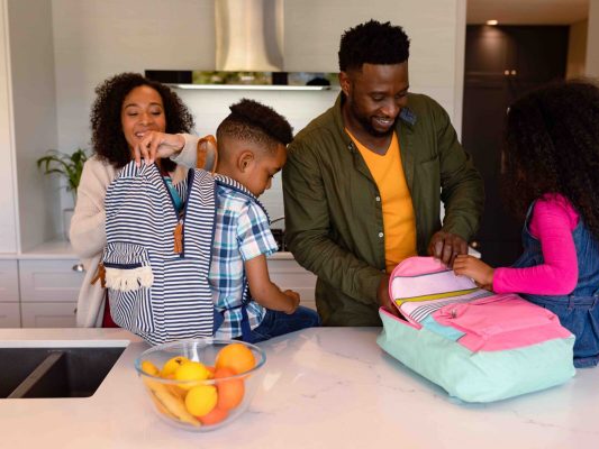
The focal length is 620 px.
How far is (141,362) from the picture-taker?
3.34 ft

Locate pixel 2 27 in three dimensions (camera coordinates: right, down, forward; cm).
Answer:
(-130, -87, 277)

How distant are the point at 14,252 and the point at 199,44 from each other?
137cm

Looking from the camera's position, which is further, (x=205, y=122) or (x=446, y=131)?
(x=205, y=122)

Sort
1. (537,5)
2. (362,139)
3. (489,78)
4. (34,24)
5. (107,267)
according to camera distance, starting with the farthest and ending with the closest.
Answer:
1. (489,78)
2. (537,5)
3. (34,24)
4. (362,139)
5. (107,267)

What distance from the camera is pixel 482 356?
3.34ft

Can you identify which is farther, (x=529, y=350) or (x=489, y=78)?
(x=489, y=78)

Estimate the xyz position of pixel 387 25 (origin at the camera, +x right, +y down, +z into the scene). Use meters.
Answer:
(0.21, -0.48, 1.48)

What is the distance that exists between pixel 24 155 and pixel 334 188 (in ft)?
6.43

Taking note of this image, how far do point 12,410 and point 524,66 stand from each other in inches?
204

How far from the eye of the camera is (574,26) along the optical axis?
16.9 feet

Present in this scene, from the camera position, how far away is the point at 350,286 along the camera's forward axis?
4.81 feet

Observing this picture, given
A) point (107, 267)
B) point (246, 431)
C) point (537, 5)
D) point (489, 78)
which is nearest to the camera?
point (246, 431)

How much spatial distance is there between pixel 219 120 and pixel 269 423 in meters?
2.52

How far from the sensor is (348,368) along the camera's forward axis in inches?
48.6

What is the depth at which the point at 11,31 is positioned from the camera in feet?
9.22

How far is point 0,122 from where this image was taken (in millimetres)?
2839

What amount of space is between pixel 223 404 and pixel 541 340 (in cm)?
55

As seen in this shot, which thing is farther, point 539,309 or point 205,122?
point 205,122

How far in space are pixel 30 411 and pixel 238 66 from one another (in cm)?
216

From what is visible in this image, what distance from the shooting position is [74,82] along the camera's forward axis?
3.29 metres

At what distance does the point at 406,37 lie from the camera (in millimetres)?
1463

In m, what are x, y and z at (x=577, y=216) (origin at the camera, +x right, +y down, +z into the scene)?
(0.53, -0.02, 1.17)
